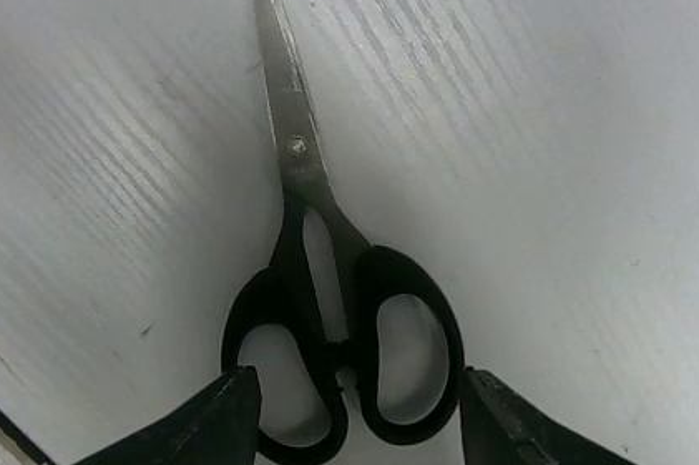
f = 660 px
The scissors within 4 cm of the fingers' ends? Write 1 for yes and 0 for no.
1
